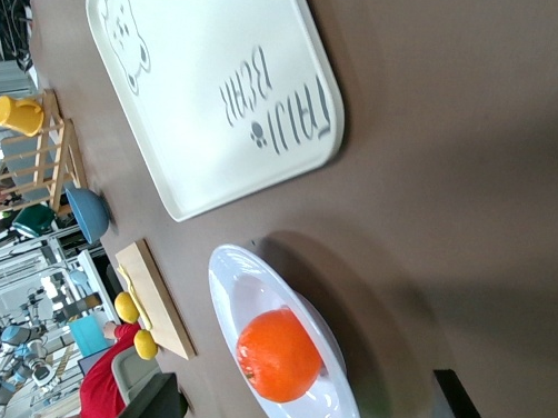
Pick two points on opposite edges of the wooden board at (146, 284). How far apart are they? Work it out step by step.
Physical span ≈ 24.2 cm
Opposite edges: (129, 246), (179, 354)
Span in the image = √((179 - 129)² + (354 - 246)²) = 119 px
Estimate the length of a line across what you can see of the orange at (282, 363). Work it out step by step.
Physical span ≈ 7.0 cm
Opposite edges: (253, 320), (302, 394)
Span in the image = √((302 - 253)² + (394 - 320)²) = 89 px
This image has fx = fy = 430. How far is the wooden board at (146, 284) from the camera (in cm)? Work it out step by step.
Distance from the camera = focal length · physical span / span in the image = 430 · 24.2 / 119 = 87.4 cm
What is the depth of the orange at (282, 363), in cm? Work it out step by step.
Distance from the camera = focal length · physical span / span in the image = 430 · 7.0 / 89 = 33.8 cm
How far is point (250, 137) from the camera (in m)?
0.323
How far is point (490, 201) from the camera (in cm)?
18.6
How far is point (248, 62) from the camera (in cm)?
28.8
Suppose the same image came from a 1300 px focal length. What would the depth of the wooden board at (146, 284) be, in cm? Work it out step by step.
Distance from the camera = focal length · physical span / span in the image = 1300 · 24.2 / 119 = 264.4 cm
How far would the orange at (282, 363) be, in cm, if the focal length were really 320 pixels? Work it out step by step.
Distance from the camera = focal length · physical span / span in the image = 320 · 7.0 / 89 = 25.2 cm
